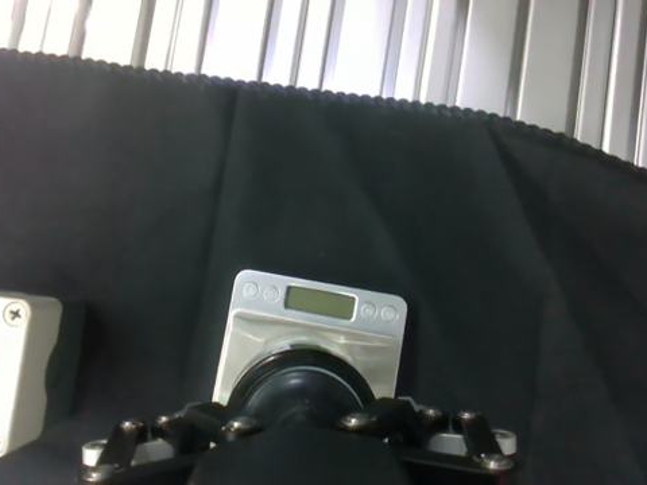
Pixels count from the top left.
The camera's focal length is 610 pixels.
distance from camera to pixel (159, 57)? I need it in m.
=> Its depth is about 0.385 m.
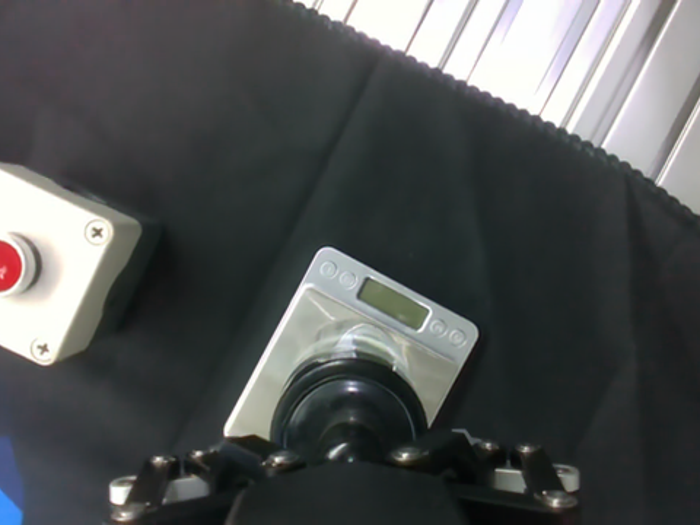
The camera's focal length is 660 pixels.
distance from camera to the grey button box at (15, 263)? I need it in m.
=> Its depth is about 0.296 m.
